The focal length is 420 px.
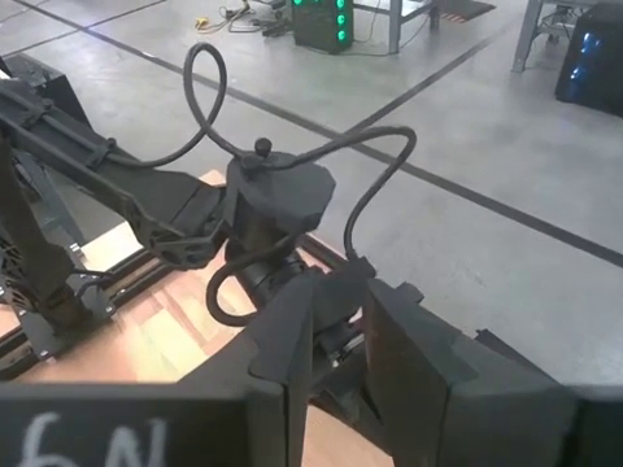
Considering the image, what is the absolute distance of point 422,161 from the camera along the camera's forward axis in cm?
231.3

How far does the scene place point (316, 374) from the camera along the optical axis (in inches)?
11.77

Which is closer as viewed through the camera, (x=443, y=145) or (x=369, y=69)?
(x=443, y=145)

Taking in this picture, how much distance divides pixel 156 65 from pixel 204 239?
3.851m

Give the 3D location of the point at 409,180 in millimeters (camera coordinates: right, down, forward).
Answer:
(506, -272, 2203)

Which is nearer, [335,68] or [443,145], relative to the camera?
[443,145]

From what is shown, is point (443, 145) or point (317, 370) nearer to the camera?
point (317, 370)

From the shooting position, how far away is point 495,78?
114.20 inches

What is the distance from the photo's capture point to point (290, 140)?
263.9cm

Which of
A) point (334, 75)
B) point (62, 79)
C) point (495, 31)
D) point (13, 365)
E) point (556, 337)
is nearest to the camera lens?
point (13, 365)

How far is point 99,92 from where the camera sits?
3.358 meters

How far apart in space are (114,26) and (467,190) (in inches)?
169.70

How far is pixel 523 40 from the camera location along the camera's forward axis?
290.6 cm

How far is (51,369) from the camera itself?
62.2 centimetres

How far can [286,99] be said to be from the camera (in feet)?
9.887

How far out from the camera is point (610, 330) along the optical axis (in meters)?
1.481

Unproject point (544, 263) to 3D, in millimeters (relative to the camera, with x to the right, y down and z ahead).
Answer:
(940, 123, 1722)

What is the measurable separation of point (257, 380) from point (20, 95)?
1.335 feet

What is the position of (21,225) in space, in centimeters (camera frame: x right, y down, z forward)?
(-34.7, -1.0, 49.4)

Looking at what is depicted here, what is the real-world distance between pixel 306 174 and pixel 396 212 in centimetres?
178.7

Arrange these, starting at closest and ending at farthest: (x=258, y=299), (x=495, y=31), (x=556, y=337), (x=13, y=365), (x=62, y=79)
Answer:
1. (x=258, y=299)
2. (x=13, y=365)
3. (x=556, y=337)
4. (x=62, y=79)
5. (x=495, y=31)

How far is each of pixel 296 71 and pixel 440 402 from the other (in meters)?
3.532

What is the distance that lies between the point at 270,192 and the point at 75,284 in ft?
1.788
